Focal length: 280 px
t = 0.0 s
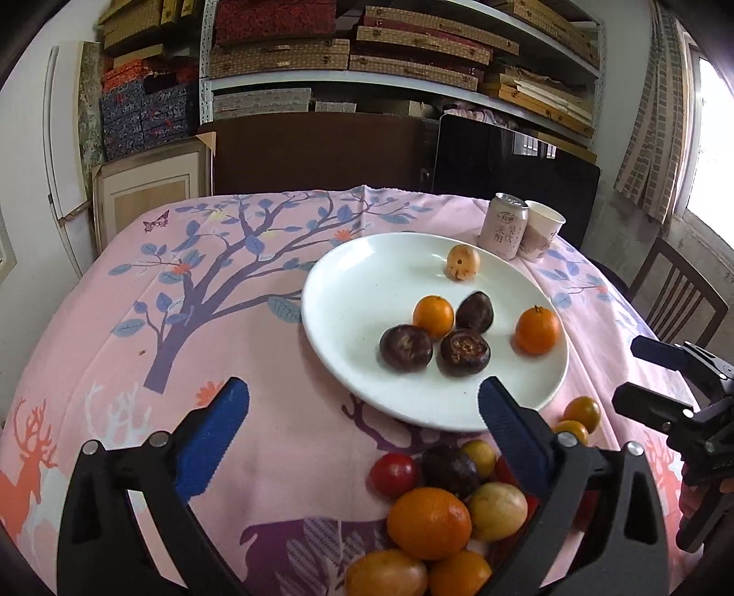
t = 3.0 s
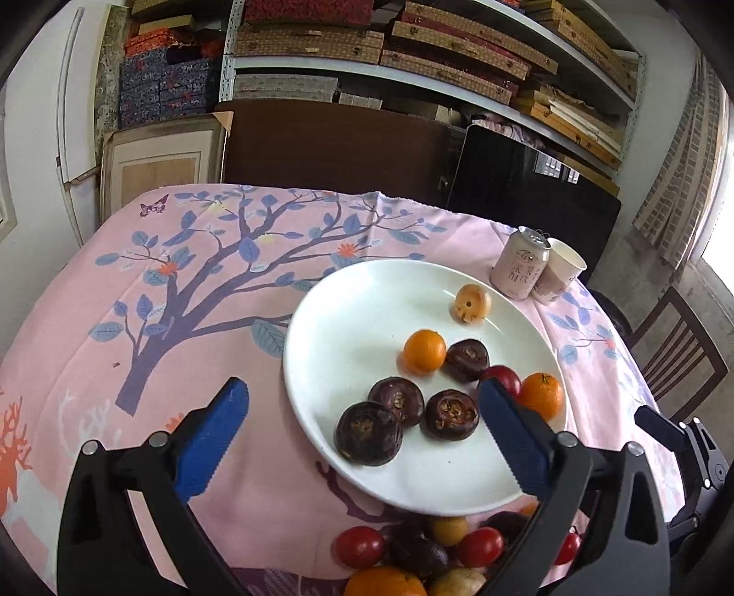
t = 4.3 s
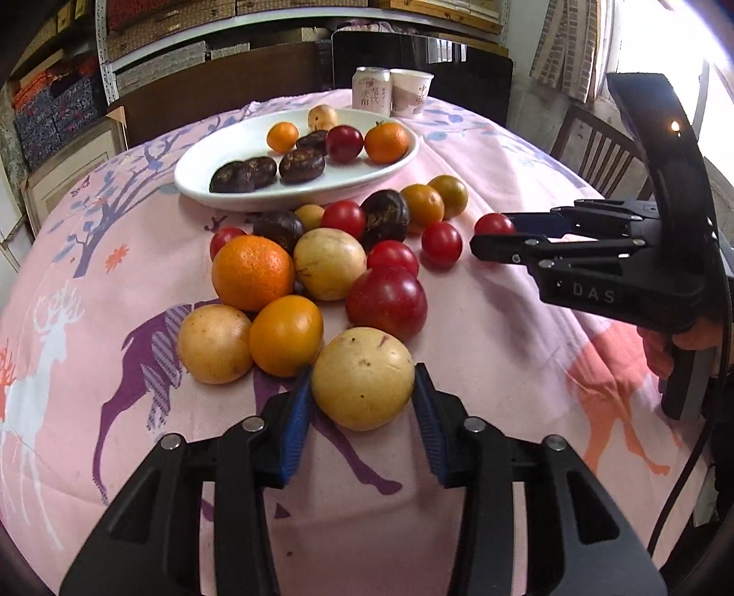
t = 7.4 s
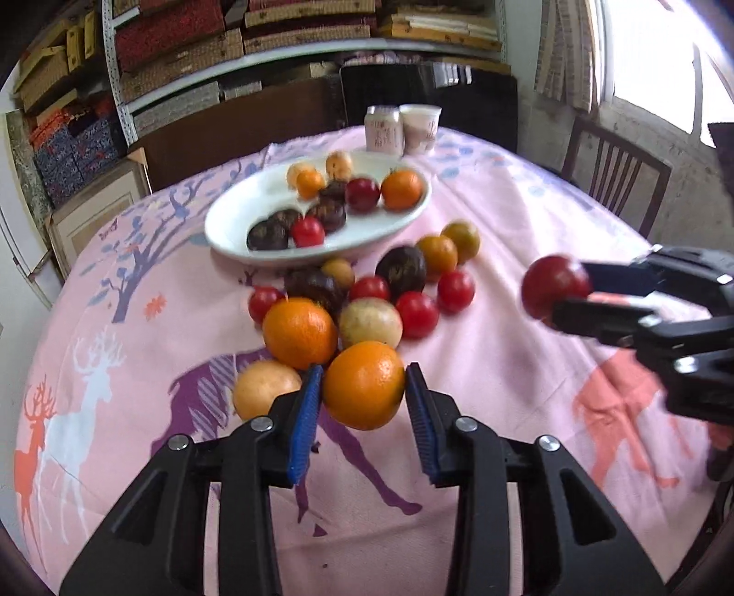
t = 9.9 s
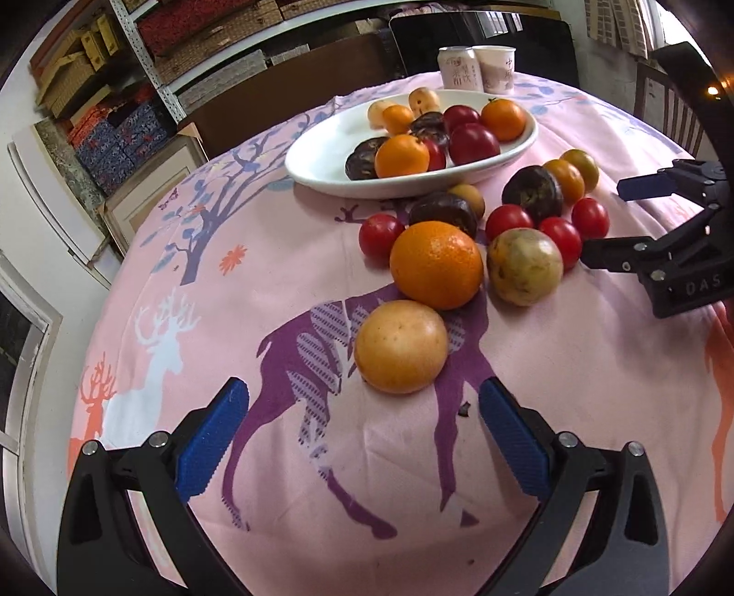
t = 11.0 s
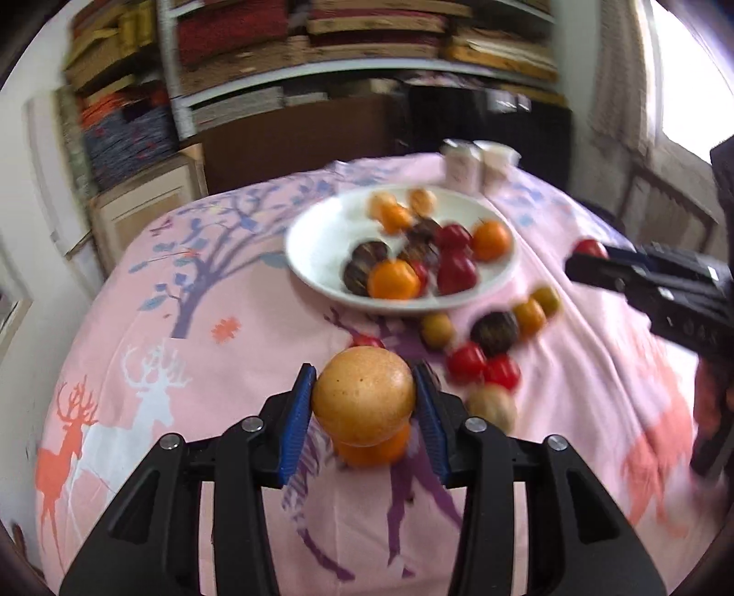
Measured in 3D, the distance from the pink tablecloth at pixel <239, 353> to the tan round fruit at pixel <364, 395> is 17.1 cm.
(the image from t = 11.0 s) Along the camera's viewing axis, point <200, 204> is 51.1 cm out.
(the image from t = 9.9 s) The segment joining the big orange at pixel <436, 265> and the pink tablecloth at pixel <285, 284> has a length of 11.3 cm.
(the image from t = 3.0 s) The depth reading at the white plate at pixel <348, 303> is 26.7 cm.
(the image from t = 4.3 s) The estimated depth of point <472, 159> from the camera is 30.1 cm.
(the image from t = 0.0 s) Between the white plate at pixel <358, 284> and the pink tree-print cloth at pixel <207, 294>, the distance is 16.6 cm.
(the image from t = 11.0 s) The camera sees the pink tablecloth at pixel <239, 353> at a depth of 23.2 cm.
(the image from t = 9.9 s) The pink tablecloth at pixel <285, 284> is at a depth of 19.3 cm.
